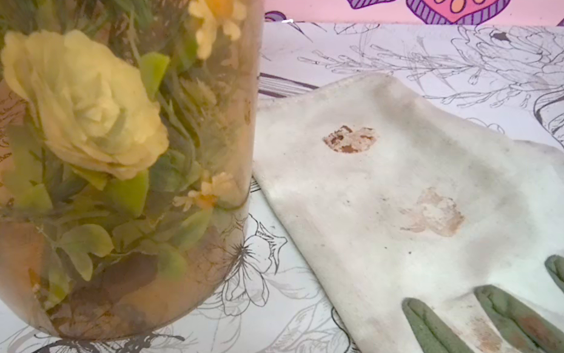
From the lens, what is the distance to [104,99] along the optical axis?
0.332 ft

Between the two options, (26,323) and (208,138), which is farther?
(26,323)

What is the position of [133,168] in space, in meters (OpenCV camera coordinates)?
(-0.044, -0.002, 0.117)

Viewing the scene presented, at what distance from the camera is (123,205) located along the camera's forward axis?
12.4cm

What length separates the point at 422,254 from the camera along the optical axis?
21.0 centimetres

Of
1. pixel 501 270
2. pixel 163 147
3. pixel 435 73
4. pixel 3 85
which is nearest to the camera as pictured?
pixel 3 85

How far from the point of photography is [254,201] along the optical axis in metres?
0.23

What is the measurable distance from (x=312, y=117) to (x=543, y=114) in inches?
6.45

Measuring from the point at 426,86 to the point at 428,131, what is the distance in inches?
2.94

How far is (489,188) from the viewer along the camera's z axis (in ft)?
0.77

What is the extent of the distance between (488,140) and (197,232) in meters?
0.19

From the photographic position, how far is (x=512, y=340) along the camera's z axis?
0.18 meters

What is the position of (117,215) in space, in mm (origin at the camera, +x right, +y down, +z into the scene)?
(-53, 12, 125)

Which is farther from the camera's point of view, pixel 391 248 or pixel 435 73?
pixel 435 73

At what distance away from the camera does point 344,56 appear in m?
0.36

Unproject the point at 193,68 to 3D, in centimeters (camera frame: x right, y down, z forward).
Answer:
(-2.5, -2.7, 11.5)

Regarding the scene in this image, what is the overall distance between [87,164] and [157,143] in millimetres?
21

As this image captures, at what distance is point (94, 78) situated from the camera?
0.319ft

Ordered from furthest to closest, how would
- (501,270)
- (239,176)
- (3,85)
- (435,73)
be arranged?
1. (435,73)
2. (501,270)
3. (239,176)
4. (3,85)

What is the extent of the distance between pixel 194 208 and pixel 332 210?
0.10 m

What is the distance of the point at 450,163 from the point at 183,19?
0.19 m

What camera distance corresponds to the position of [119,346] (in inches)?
6.71

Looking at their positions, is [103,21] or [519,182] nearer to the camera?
[103,21]
